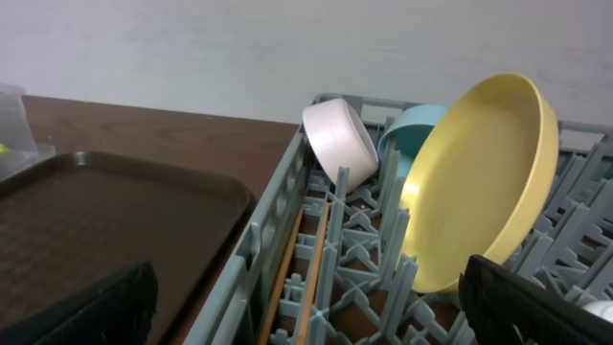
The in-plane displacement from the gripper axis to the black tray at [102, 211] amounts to 0.24 m left and 0.12 m down.
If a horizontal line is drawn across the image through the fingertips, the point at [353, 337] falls below it.
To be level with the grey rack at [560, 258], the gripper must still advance 0.19 m.
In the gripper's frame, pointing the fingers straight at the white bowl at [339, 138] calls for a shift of 0.04 m right and 0.04 m down.
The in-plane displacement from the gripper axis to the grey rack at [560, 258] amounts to 0.27 m right and 0.15 m down.
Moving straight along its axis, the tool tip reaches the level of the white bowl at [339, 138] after 0.26 m.
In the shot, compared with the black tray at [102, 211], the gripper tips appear lower.
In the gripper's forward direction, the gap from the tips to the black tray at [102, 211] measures 0.24 m.
